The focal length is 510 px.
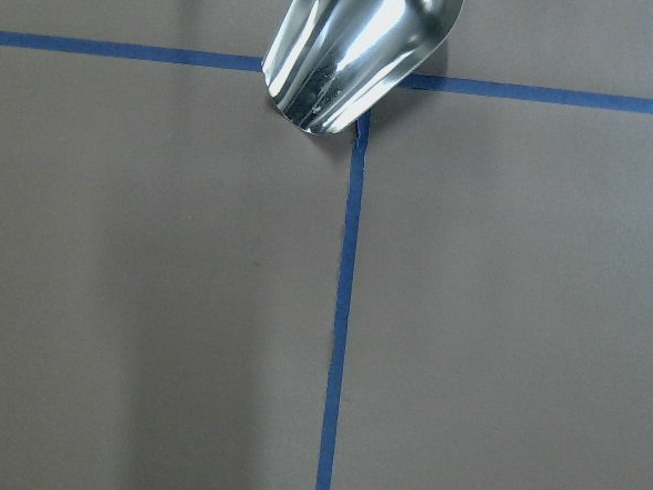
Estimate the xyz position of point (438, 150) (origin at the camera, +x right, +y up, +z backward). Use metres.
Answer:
(0.078, 0.066, -0.357)

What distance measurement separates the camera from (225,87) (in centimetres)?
35.7

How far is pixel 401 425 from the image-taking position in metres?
0.363

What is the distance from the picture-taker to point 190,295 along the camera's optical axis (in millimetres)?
362

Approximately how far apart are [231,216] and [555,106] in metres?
0.239

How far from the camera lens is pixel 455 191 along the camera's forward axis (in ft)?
1.175

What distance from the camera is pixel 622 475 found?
363 millimetres

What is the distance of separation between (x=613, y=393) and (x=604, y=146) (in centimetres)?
17.4

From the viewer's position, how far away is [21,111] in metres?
0.359

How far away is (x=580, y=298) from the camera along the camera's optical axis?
0.359 metres

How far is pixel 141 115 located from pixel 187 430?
22.4 cm

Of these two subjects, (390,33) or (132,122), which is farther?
(132,122)

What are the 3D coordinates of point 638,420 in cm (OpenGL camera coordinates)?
(21.9, -12.3, -36.2)

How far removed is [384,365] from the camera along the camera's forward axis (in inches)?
14.26

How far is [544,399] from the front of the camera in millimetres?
362

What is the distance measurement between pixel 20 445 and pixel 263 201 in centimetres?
24.4

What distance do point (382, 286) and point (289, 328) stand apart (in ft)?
0.236

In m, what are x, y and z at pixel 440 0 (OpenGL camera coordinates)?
(0.073, 0.157, -0.326)

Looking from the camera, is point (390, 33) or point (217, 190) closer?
point (390, 33)

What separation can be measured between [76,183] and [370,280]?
0.714 feet
